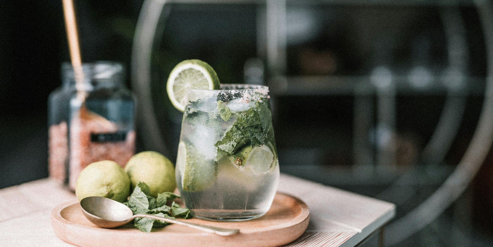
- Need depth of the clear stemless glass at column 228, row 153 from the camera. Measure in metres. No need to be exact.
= 0.43
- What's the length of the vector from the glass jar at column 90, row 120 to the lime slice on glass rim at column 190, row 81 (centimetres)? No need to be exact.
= 16
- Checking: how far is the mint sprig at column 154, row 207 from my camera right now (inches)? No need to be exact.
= 19
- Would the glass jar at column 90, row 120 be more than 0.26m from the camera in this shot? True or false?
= True
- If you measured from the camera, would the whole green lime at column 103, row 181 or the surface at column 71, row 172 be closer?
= whole green lime at column 103, row 181
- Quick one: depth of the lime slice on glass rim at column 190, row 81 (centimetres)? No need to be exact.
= 47
